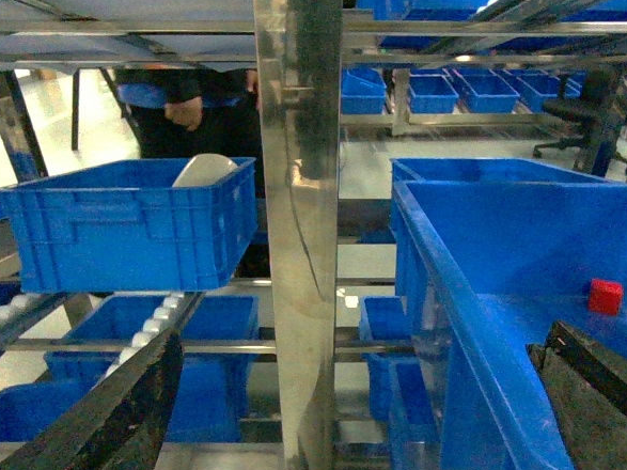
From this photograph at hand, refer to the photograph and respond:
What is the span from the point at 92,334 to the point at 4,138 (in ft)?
1.690

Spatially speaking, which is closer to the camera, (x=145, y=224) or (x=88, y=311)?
(x=145, y=224)

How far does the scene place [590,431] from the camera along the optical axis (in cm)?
8.4

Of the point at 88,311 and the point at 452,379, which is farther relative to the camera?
the point at 88,311

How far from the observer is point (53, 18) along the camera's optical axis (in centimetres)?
41.6

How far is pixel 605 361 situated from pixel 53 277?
0.741 m

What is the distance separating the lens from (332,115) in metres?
0.211

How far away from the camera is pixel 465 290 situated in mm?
284

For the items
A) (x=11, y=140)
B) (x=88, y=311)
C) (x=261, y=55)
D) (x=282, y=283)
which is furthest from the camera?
(x=88, y=311)

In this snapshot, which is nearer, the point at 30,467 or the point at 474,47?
the point at 30,467

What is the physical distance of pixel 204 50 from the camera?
2.025 feet

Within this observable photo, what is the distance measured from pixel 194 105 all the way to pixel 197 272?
0.574 meters

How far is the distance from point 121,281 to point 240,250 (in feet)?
0.733

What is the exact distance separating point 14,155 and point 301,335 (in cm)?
101.8

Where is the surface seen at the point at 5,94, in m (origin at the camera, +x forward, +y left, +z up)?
(0.938, 0.642, 0.294)

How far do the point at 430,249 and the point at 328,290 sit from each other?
0.448 ft

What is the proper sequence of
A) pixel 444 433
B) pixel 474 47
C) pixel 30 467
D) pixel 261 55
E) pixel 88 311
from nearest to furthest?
pixel 30 467, pixel 261 55, pixel 444 433, pixel 474 47, pixel 88 311

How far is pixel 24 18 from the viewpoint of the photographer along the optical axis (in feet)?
1.371

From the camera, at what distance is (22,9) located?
38.2 cm

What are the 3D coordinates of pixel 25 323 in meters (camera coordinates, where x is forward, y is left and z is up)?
(0.655, 0.428, -0.132)

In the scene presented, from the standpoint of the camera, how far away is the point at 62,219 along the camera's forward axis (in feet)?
2.098

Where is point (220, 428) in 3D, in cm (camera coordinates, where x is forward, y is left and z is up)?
(90.1, 19.3, -40.6)

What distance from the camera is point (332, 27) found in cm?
19.4
